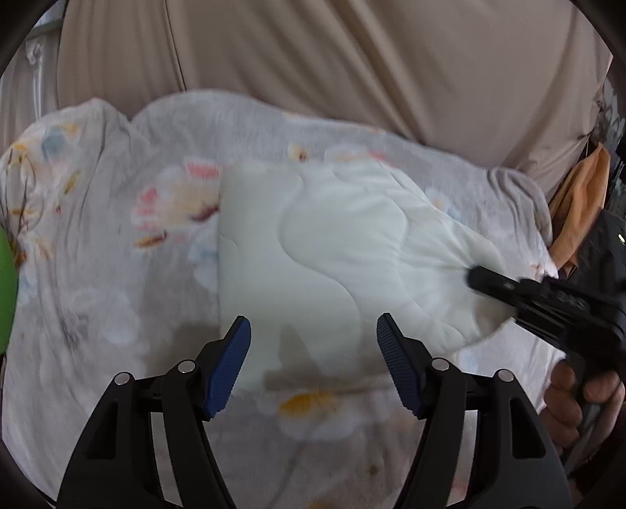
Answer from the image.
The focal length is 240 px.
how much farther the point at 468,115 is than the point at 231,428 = 27.6 cm
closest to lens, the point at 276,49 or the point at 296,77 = the point at 276,49
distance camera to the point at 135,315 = 22.4 cm
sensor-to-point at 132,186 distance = 32.8 cm
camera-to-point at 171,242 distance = 29.6 cm
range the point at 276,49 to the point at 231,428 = 62.1 cm
